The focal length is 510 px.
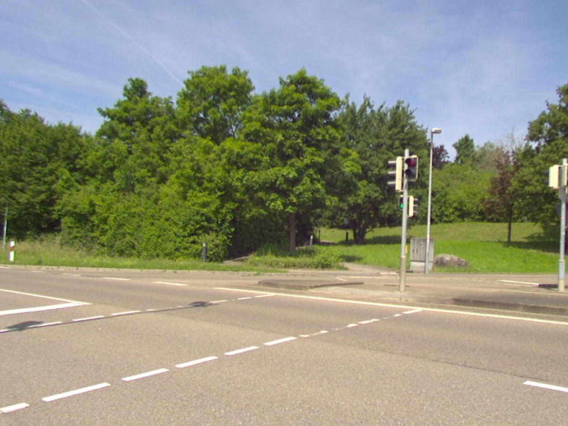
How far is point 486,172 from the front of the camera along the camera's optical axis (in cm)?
6505

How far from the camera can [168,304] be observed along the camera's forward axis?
10965mm

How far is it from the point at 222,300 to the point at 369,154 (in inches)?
1223

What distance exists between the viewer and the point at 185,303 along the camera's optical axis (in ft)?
36.9

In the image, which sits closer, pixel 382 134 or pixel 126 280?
pixel 126 280

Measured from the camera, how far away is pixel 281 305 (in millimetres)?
10518

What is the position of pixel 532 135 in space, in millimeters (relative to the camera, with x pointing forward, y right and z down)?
(33781, 16979, -5162)

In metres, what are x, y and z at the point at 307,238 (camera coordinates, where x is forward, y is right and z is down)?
(47.63, 2.28, 2.33)

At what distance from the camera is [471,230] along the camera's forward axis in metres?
50.4

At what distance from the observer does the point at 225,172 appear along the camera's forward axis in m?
27.9

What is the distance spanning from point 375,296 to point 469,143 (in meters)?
66.7

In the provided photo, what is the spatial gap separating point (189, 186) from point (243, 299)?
1882 cm

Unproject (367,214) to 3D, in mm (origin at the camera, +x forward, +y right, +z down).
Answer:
(42985, 7100, 125)

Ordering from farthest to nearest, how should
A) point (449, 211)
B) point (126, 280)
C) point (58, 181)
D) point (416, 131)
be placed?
point (449, 211)
point (416, 131)
point (58, 181)
point (126, 280)

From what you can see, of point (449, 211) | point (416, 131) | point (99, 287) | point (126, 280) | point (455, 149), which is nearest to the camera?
point (99, 287)

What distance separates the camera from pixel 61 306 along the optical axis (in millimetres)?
10847

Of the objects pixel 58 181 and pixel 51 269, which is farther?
pixel 58 181

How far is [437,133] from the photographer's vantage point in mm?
22787

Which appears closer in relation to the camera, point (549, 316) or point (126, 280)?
point (549, 316)

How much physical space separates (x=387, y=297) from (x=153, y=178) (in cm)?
2476

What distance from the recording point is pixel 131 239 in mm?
30948

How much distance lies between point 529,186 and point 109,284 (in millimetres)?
29500

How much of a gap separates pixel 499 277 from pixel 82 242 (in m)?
26.8
